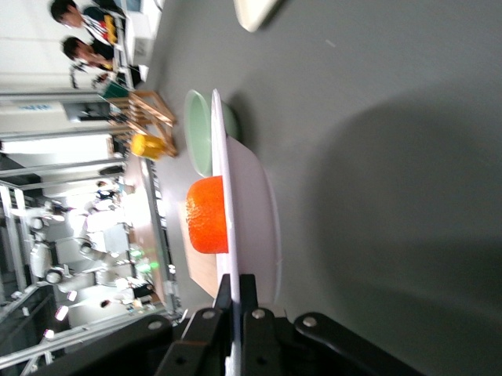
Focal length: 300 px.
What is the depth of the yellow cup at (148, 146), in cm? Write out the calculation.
Physical span: about 10.3 cm
Edges: (131, 142), (166, 151)
Span in the image = sqrt((166 - 131)^2 + (151 - 142)^2) = 36 px
Depth = focal length * physical span / span in the image = 300 * 10.3 / 36 = 85.8 cm
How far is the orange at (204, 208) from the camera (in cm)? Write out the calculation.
Physical span: about 4.8 cm
Edges: (202, 179), (209, 252)
Span in the image = sqrt((209 - 202)^2 + (252 - 179)^2) = 73 px
Depth = focal length * physical span / span in the image = 300 * 4.8 / 73 = 19.7 cm
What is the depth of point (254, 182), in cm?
17.4
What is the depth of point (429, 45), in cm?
19.3
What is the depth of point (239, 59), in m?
0.43
